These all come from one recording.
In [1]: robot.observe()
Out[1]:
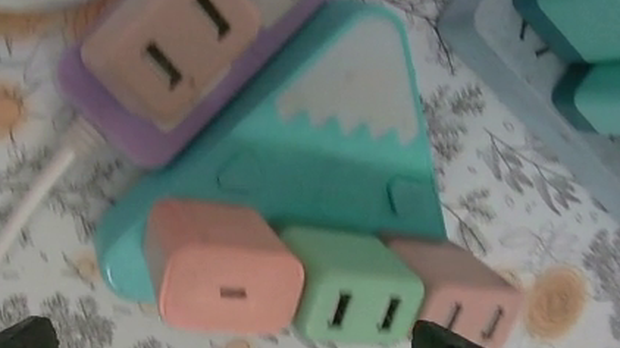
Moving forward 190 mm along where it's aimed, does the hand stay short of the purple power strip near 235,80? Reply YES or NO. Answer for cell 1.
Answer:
NO.
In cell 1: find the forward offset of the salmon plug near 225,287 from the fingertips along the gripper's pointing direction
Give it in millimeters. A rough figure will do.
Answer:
19
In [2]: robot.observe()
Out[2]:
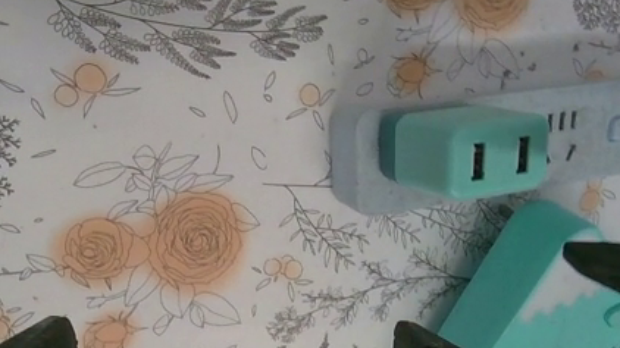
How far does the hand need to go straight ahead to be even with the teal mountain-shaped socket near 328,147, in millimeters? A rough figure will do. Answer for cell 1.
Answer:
78
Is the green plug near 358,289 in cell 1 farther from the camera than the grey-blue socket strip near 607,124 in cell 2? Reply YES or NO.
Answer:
NO.
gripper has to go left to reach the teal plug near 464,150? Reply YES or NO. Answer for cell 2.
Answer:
NO.
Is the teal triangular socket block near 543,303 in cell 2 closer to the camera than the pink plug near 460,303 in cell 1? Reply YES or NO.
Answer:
NO.
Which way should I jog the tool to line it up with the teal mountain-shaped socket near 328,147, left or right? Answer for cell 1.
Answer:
right
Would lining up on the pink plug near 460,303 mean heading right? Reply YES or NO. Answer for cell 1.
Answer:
YES.
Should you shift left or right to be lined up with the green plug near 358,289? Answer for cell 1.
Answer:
right
